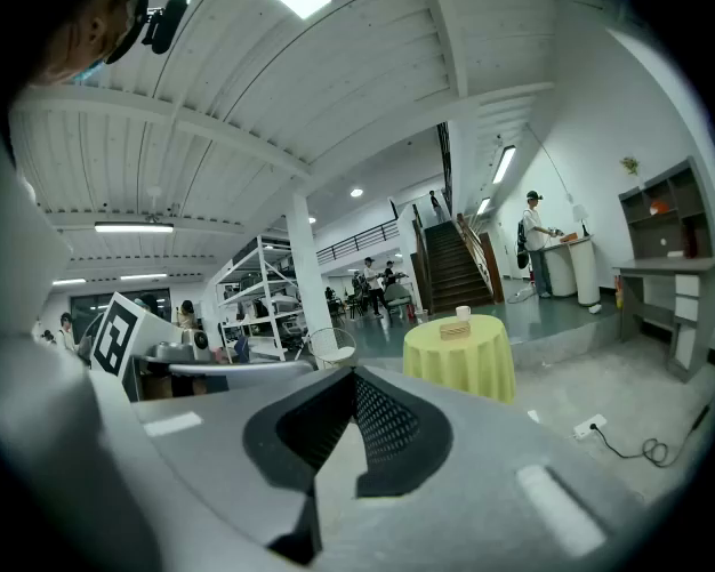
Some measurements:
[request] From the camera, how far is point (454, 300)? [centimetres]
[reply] 311.4 cm
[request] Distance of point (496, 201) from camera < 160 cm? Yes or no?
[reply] no
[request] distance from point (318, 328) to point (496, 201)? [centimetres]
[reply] 537.5 cm
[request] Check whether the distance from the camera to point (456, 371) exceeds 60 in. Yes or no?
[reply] no
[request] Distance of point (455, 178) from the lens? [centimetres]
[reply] 282.3 cm
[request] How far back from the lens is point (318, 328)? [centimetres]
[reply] 204.7 cm
